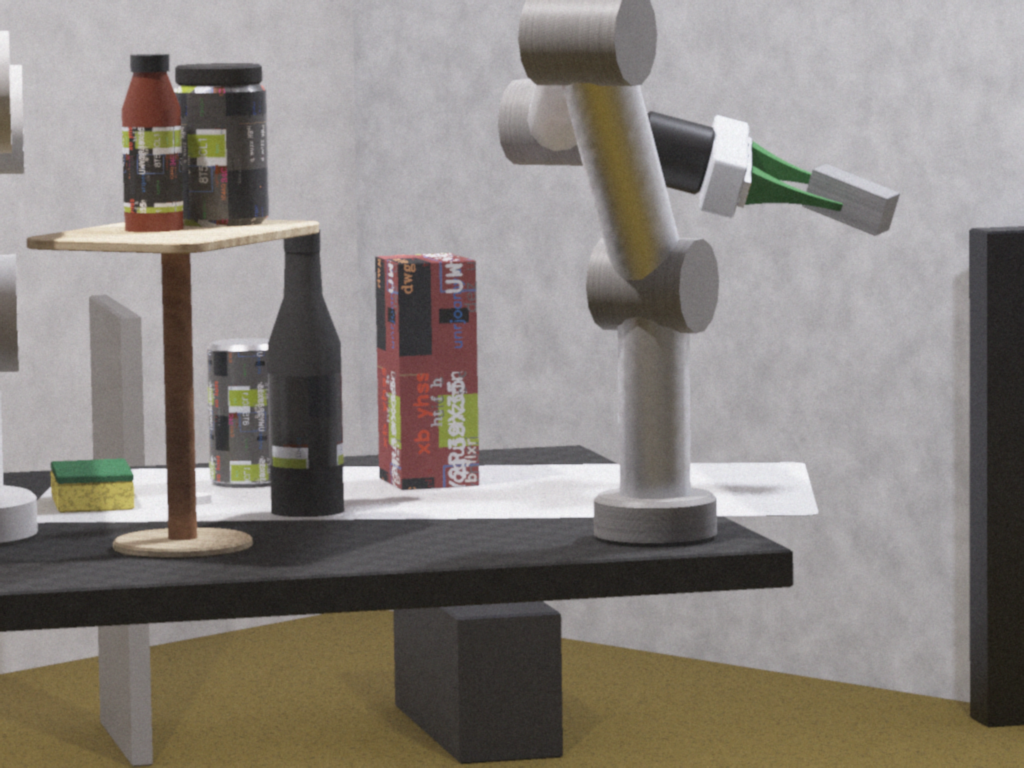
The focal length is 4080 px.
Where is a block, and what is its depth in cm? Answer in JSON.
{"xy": [855, 199], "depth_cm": 346.1}
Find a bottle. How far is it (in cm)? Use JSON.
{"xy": [151, 148], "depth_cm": 310.3}
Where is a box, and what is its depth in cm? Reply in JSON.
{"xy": [427, 371], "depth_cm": 344.3}
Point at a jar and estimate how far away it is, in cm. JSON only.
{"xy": [223, 144], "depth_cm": 314.1}
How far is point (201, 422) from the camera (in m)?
7.591
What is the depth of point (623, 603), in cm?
744.7
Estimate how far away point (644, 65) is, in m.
3.032
